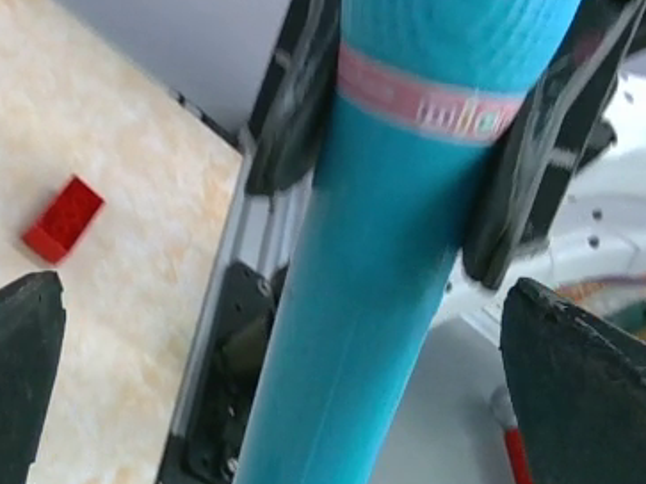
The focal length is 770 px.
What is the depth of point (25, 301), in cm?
13.1
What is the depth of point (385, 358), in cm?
16.1
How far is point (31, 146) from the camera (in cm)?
58.2
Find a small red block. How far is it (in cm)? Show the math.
Position in the image: (64, 219)
Edges: (37, 254), (91, 191)
Size in the image = sqrt((91 - 37)^2 + (254 - 191)^2) = 83 px
Physical size: about 6.2 cm
Depth = focal length * physical size / size in the image = 770 * 6.2 / 83 = 57.5 cm
